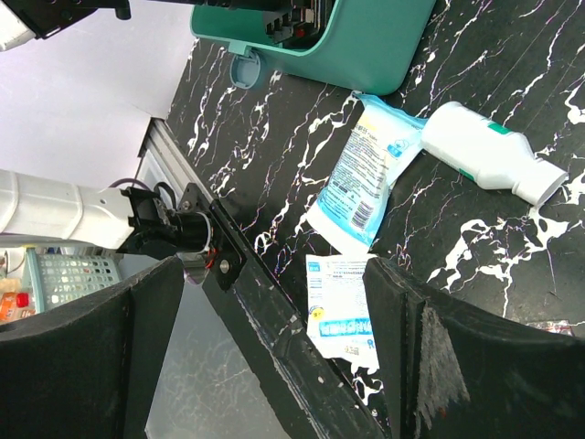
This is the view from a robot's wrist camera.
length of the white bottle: 10.1cm
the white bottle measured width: 4.3cm
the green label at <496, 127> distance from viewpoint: 25.7cm
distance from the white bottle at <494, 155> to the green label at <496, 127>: 2.2cm
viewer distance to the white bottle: 25.3cm
